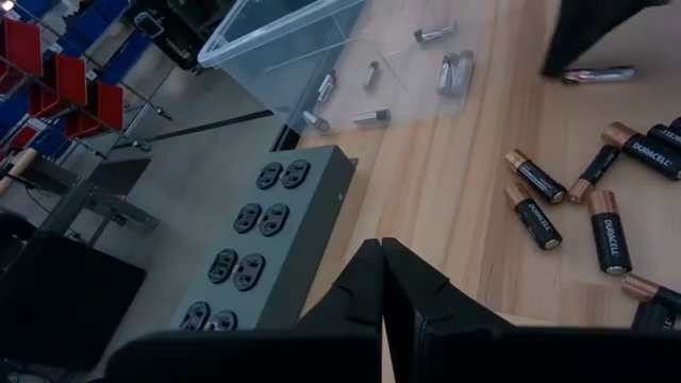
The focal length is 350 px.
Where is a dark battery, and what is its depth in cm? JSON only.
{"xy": [551, 190], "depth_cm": 22.3}
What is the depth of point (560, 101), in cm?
26.8
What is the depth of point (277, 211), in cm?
31.4
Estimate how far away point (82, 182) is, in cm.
207.1
